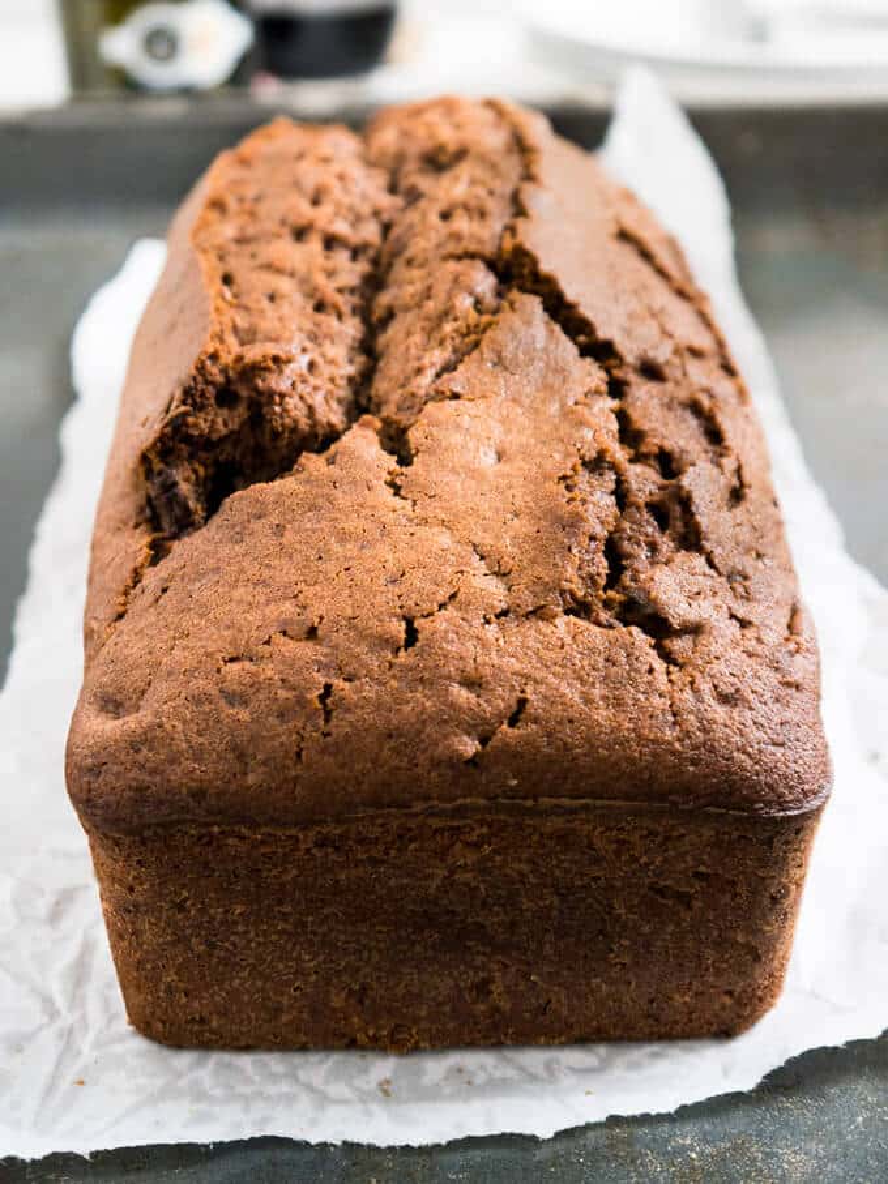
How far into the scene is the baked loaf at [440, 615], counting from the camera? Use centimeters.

I'd say 34.7cm.

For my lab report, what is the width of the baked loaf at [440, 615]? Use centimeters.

About 11.8cm across.

